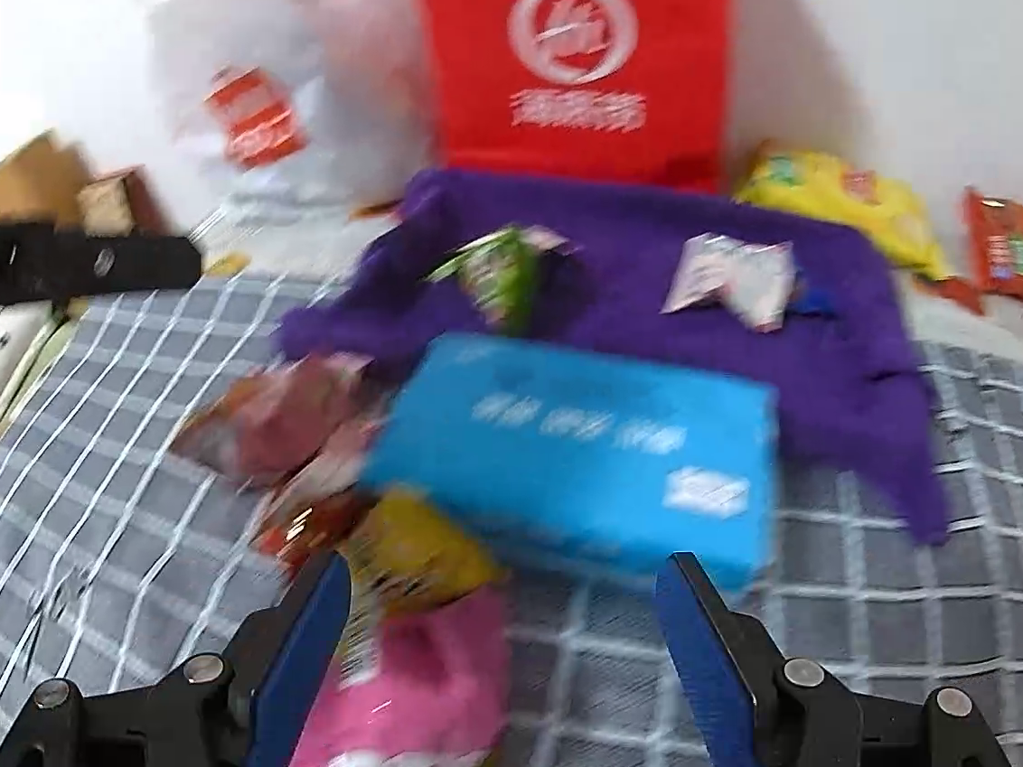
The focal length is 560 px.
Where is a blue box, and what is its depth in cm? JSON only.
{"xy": [573, 453], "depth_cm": 20.5}
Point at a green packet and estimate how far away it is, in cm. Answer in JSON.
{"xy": [492, 267], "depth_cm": 30.6}
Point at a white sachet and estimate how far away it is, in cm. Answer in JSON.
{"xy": [732, 273], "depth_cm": 31.7}
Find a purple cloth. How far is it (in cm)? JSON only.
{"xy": [837, 343], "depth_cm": 29.9}
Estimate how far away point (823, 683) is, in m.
0.066
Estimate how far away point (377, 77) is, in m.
0.391
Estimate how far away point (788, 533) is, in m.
0.233
